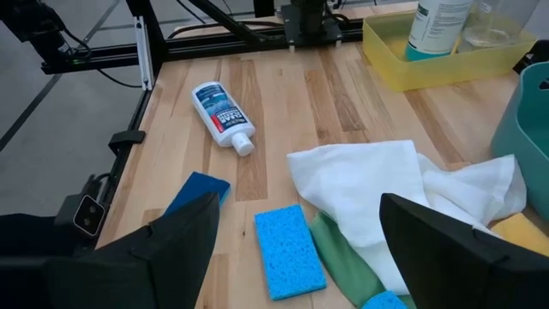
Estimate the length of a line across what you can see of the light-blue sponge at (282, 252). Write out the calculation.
Physical size ≈ 6.1 cm
Edges: (263, 258), (313, 245)
Apparent size = √((313 − 263)² + (258 − 245)²) = 52 px
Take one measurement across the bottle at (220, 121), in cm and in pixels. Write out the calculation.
Physical size ≈ 6.6 cm
Edges: (209, 130), (239, 107)
Apparent size = √((239 − 209)² + (130 − 107)²) = 38 px
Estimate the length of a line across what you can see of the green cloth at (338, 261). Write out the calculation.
Physical size ≈ 3.9 cm
Edges: (327, 270), (353, 250)
Apparent size = √((353 − 327)² + (270 − 250)²) = 33 px
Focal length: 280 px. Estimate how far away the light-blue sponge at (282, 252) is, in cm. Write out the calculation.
Depth = focal length × physical size / apparent size = 280 × 6.1 / 52 = 32.8 cm
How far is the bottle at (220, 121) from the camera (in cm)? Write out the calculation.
Depth = focal length × physical size / apparent size = 280 × 6.6 / 38 = 48.6 cm
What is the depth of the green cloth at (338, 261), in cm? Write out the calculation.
Depth = focal length × physical size / apparent size = 280 × 3.9 / 33 = 33.1 cm
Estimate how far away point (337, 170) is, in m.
0.364
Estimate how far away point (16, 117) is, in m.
1.907
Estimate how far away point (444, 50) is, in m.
0.512
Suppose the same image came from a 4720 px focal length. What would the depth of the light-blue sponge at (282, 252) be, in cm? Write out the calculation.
Depth = focal length × physical size / apparent size = 4720 × 6.1 / 52 = 553.7 cm
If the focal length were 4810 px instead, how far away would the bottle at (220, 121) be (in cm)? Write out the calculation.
Depth = focal length × physical size / apparent size = 4810 × 6.6 / 38 = 835.4 cm
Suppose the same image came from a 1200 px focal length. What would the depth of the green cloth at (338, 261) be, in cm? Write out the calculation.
Depth = focal length × physical size / apparent size = 1200 × 3.9 / 33 = 141.8 cm
